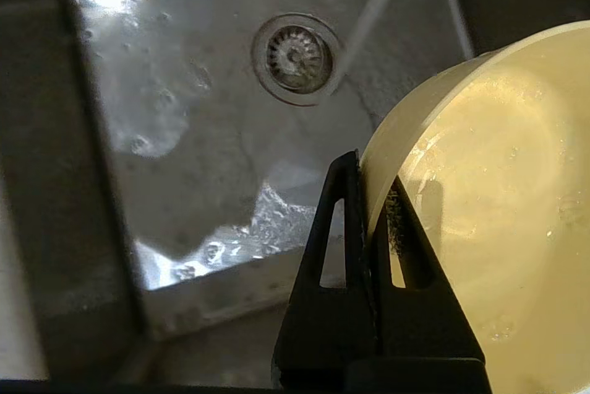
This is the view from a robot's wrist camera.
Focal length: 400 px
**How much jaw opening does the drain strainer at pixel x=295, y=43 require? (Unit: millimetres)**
101

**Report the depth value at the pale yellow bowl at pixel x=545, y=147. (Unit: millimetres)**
177

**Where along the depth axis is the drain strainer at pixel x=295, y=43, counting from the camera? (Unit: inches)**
19.6

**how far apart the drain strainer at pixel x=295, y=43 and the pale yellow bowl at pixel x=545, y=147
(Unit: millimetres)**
382

